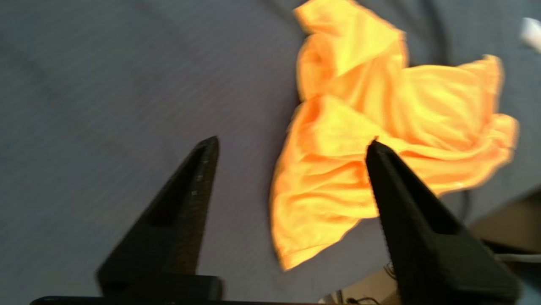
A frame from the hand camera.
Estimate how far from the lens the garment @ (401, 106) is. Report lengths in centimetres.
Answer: It's roughly 38.2 centimetres from the lens.
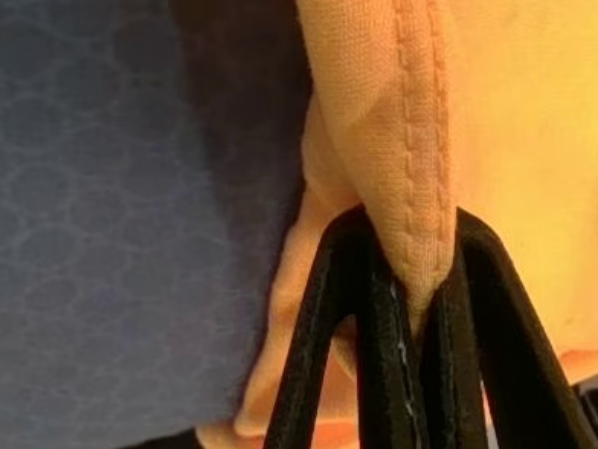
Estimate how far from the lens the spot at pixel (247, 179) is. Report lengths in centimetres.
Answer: It's roughly 12.7 centimetres from the lens.
